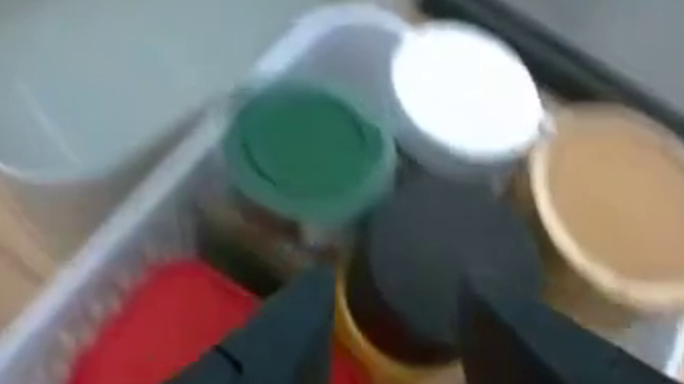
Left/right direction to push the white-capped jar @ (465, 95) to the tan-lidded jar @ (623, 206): right.
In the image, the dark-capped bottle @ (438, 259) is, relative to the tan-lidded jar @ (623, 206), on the left.
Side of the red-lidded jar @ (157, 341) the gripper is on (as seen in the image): right
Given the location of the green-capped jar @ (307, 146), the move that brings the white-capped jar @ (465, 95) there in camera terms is 4.3 cm left, 1.5 cm down and 1.9 cm back.
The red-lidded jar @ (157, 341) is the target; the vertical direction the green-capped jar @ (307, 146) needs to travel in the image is down.
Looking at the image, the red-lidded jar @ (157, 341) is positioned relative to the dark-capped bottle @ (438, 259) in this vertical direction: down.
